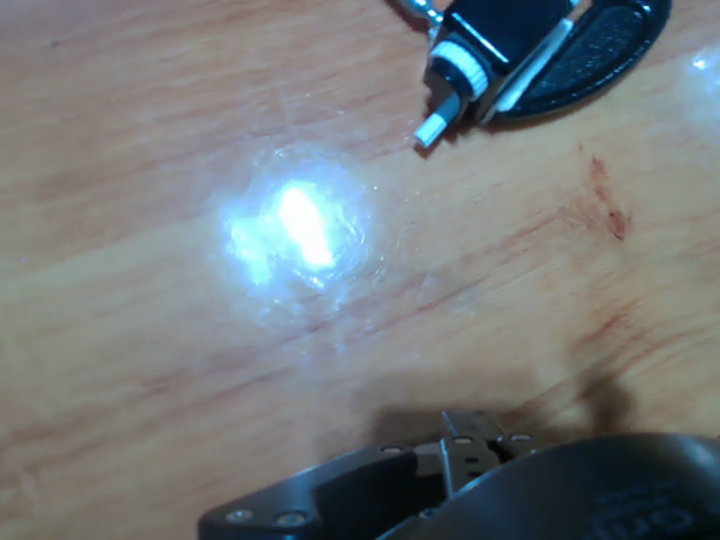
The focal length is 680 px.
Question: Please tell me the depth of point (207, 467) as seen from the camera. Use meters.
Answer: 0.387 m.

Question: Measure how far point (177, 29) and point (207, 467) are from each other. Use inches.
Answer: 10.1 in.

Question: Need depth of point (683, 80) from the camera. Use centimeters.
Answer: 40.9 cm.

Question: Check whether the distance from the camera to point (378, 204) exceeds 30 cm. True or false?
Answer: True.

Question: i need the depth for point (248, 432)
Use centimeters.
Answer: 38.9 cm.

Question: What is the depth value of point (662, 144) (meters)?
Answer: 0.406 m.

